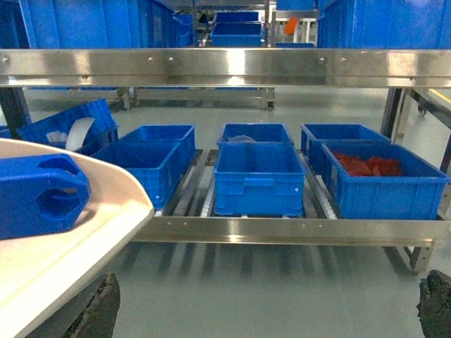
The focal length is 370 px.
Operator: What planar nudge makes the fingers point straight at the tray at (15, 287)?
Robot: 14 centimetres left, 8 centimetres down
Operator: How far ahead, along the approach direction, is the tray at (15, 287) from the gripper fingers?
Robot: 9 centimetres
